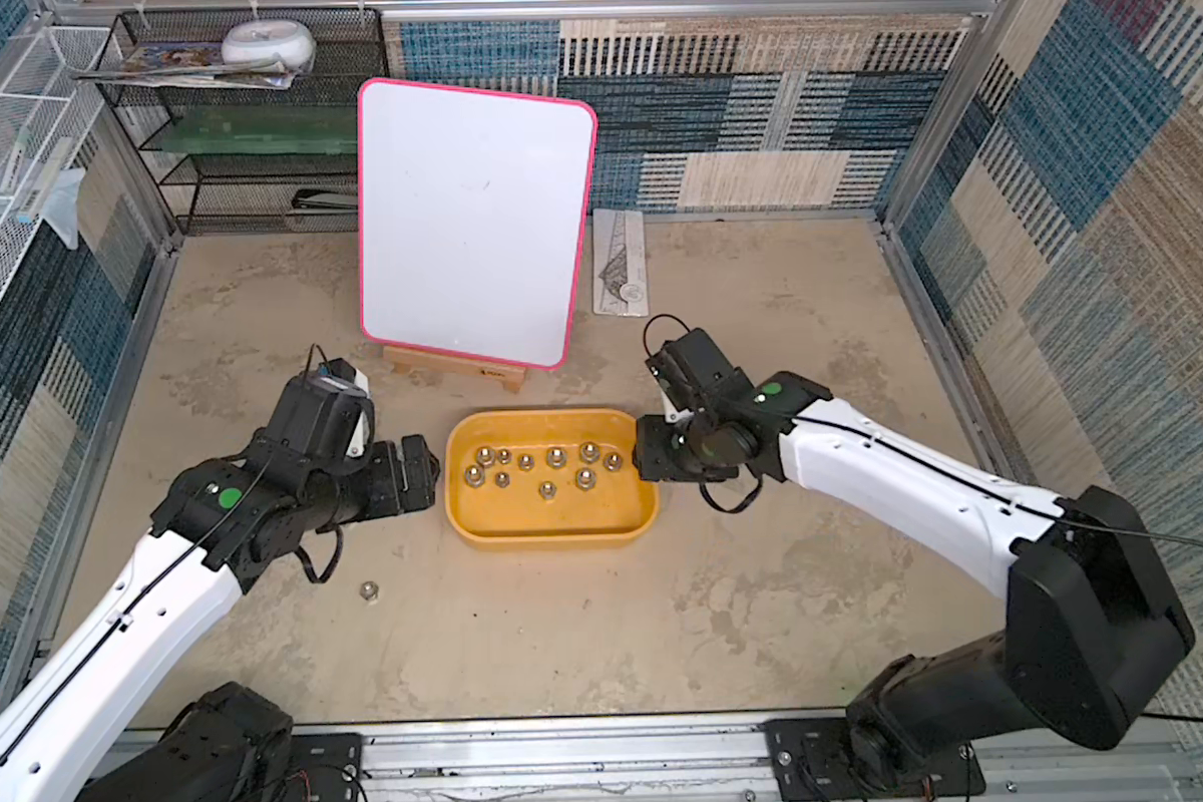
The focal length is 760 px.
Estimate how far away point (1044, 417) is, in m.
0.939
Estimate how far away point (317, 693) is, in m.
0.804
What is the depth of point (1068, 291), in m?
0.893
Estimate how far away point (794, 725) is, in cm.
76.9
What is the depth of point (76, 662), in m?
0.441
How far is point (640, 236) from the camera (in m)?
1.202
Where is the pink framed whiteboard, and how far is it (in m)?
(468, 188), 0.908 m
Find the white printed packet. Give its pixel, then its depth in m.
(620, 232), 1.204 m
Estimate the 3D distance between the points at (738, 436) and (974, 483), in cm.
16.8
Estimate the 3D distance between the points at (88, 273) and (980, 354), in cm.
124.3
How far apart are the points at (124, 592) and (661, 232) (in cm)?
93.5
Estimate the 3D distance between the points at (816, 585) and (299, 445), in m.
0.635
